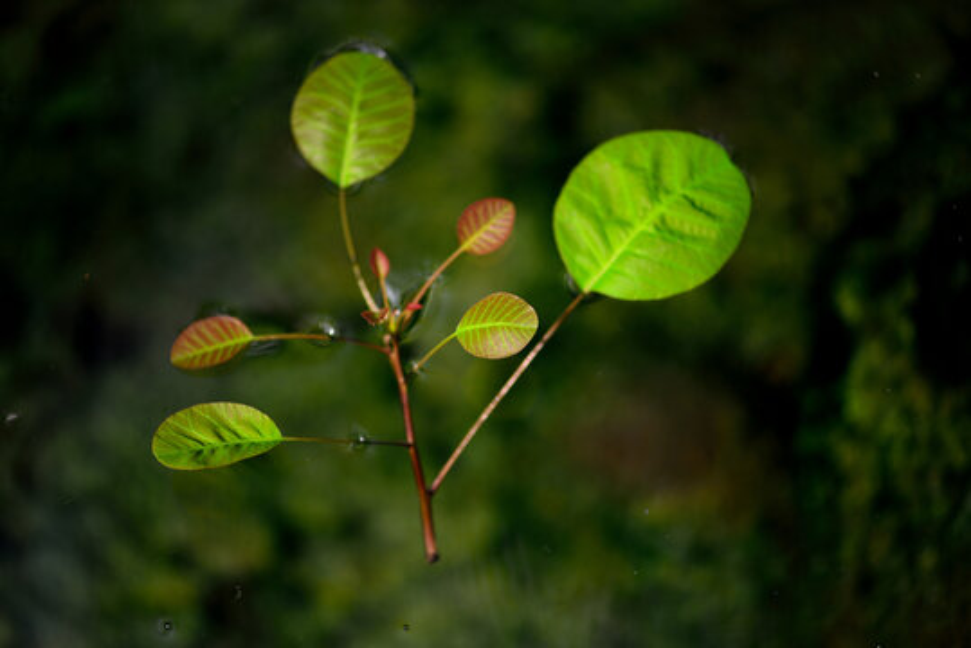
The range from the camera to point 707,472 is 29.2 centimeters.
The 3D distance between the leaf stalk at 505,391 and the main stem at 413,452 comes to 3.3 centimeters.
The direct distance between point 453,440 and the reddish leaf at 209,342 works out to 7.7 centimeters.
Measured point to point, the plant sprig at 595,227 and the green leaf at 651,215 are 1.6 centimeters apart.
